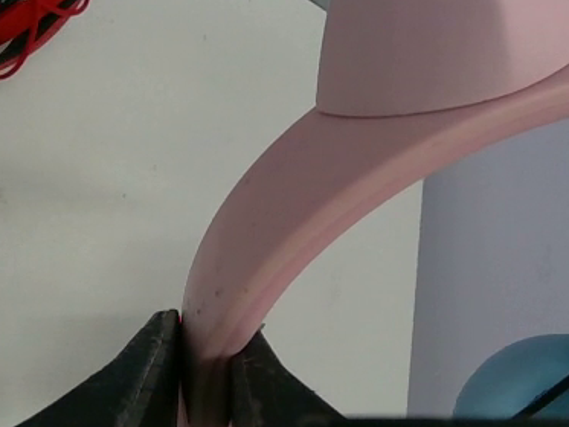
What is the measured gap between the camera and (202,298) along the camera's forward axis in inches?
4.53

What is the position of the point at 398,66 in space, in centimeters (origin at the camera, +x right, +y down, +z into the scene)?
(1.8, -2.3, 9.8)

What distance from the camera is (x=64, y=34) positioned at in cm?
42.5

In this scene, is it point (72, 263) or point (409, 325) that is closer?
point (72, 263)

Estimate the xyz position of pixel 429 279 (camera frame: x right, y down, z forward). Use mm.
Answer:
(220, 103, 930)

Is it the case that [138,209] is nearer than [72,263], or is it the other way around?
[72,263]

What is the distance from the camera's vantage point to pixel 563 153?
84.0 cm

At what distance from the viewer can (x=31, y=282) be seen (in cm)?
40.0

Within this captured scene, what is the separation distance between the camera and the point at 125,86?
0.47m

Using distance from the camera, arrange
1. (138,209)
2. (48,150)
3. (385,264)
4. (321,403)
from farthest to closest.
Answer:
(385,264) > (138,209) > (48,150) > (321,403)

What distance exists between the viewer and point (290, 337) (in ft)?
2.07

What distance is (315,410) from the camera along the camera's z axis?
0.09 metres

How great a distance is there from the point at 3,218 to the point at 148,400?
34.2cm

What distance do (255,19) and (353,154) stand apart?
52.3 cm

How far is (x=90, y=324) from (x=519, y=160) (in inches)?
26.13

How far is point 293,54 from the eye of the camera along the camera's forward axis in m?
0.64

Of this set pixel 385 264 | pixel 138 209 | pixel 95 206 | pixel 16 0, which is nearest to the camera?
pixel 16 0

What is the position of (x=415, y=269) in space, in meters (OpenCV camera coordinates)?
(0.183, 0.080, 0.857)

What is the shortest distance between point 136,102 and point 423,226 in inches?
23.20

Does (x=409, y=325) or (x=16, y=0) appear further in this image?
(x=409, y=325)

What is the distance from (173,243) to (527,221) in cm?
55.6

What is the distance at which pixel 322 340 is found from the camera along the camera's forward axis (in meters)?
0.68

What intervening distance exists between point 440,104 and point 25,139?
36.7 centimetres
